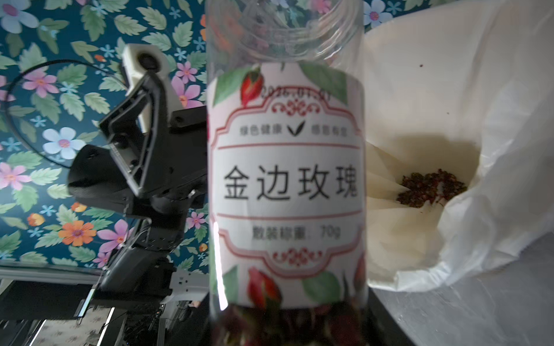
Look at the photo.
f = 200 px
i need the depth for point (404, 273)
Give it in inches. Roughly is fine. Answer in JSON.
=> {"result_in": 5}
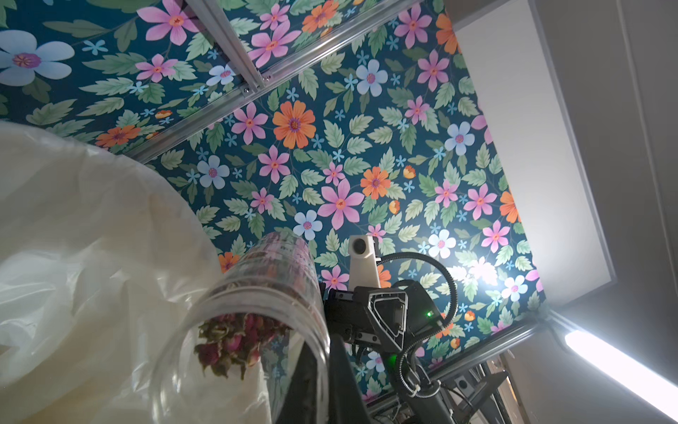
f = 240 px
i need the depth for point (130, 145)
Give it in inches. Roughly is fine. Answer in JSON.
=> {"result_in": 22}
